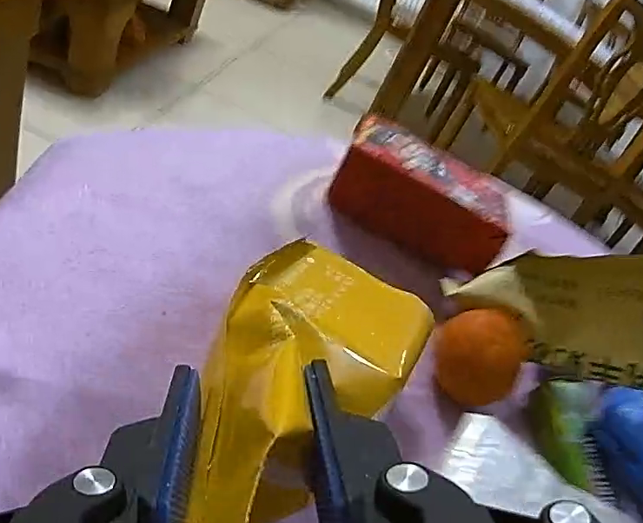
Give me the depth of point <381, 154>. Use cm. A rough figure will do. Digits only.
25
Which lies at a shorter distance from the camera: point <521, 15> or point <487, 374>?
point <487, 374>
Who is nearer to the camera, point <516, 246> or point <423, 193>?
point <423, 193>
